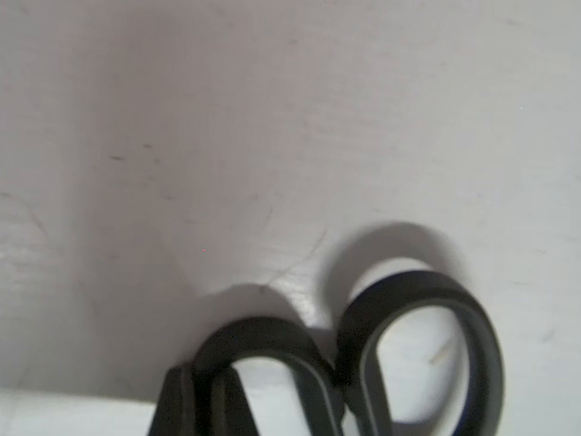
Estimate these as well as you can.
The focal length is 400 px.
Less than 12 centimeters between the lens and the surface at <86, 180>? Yes.
